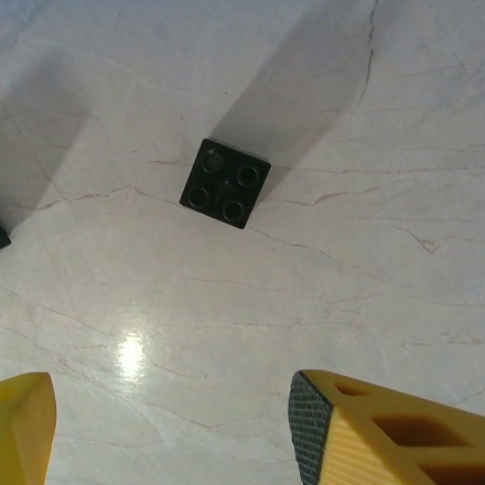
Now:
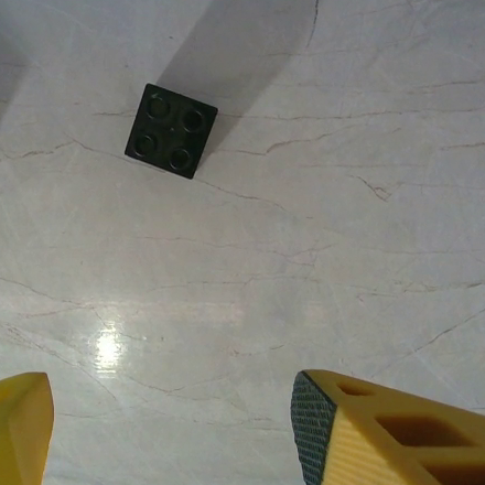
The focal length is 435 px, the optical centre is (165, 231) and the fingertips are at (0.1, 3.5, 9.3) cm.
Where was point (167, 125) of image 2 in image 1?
[221, 178]
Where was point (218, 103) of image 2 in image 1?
[270, 156]
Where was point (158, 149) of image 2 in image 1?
[212, 201]
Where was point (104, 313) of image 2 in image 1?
[149, 349]
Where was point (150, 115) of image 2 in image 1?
[206, 168]
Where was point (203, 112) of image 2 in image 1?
[257, 168]
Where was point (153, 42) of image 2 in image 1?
[209, 97]
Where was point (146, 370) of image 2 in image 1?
[188, 406]
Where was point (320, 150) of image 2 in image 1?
[368, 203]
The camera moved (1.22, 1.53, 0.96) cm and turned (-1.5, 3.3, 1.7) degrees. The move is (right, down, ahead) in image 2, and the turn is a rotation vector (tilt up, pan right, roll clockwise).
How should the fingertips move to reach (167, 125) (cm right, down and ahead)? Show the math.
Match in image 1: (221, 178)
Lens distortion: small
Corrected for the turn = (221, 178) rotated by (1.5, -3.3, -1.7) degrees = (194, 165)
Disparity in y = 165 - 125 = 40 px
Pixels from centre = 165 - 231 = -66 px
Depth = (focal length × move down - pixels from centre × move ahead) / disparity = (435 × 1.53 - (-66) × 0.96) / 40 = (665.55 - (-63.36)) / 40 = 728.91 / 40 = 18.2 cm
Right of the camera = (x - centre x) × depth / focal length = (167 - 165) × 18.2 / 435 = 0.1 cm
Down from the camera = (y - centre y) × depth / focal length = (125 - 231) × 18.2 / 435 = -4.4 cm
Offset = (right, down, depth) - fingertips = (0.1, -4.4, 18.2) - (0.1, 3.5, 9.3) = (0.0, -7.9, 8.9) cm
Would the fingertips close on that exact spot? no
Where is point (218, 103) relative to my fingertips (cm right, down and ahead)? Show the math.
Match in image 1: (270, 156)
Lens distortion: small
Corrected for the turn = (270, 156) rotated by (1.5, -3.3, -1.7) degrees = (242, 142)
Disparity in y = 142 - 103 = 39 px
Pixels from centre = 142 - 231 = -89 px
Depth = (focal length × move down - pixels from centre × move ahead) / disparity = (435 × 1.53 - (-89) × 0.96) / 39 = (665.55 - (-85.44)) / 39 = 750.99 / 39 = 19.3 cm
Right of the camera = (x - centre x) × depth / focal length = (218 - 165) × 19.3 / 435 = 2.4 cm
Down from the camera = (y - centre y) × depth / focal length = (103 - 231) × 19.3 / 435 = -5.7 cm
Offset = (right, down, depth) - fingertips = (2.4, -5.7, 19.3) - (0.1, 3.5, 9.3) = (2.3, -9.2, 10.0) cm
Would the fingertips close on that exact spot? no
